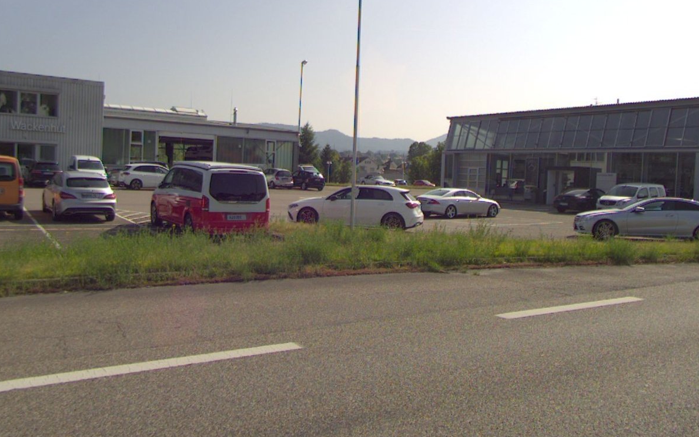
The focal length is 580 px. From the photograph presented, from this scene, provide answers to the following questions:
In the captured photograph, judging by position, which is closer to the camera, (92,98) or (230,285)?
(230,285)

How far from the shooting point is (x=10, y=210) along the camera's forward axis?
1644 cm

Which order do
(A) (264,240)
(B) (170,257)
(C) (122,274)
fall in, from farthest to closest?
(A) (264,240) → (B) (170,257) → (C) (122,274)

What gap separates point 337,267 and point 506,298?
10.6 feet

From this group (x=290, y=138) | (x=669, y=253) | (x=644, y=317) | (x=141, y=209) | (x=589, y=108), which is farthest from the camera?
(x=290, y=138)

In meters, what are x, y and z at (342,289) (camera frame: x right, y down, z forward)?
(-0.12, 1.03, 8.89)

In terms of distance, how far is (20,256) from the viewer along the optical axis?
26.3ft

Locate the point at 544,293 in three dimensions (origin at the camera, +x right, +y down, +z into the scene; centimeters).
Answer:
(292, 108, 909)

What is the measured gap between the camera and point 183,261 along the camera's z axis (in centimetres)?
951

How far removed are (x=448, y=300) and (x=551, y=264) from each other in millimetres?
5107

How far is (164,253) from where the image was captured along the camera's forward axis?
9.49m

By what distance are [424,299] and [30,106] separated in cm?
3806

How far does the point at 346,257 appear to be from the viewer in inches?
435

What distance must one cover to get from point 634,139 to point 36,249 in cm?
3705

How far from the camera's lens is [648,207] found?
19.0 metres

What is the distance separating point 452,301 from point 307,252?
3.40 m

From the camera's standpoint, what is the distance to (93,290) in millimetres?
8168

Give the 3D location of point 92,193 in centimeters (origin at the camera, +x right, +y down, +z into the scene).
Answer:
(-761, -69, 1656)

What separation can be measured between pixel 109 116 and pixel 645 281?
1569 inches

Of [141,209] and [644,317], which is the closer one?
[644,317]

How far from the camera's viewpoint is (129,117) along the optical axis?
42844 millimetres

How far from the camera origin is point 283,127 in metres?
50.6

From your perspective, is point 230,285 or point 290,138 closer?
point 230,285
